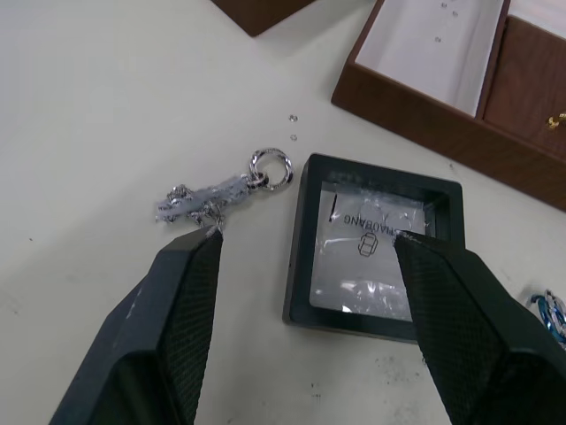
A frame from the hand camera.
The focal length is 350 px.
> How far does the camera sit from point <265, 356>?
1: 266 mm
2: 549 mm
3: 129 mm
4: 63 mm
3
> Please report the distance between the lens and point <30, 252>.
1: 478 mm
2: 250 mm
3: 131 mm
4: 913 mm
3
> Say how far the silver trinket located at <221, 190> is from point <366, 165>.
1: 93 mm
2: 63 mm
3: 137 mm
2
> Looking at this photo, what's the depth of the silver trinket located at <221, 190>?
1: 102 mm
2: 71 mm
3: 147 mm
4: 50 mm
3
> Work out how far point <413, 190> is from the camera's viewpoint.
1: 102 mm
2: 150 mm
2
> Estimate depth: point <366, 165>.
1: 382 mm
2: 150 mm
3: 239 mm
2
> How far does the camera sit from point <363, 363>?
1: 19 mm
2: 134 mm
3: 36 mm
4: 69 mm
2
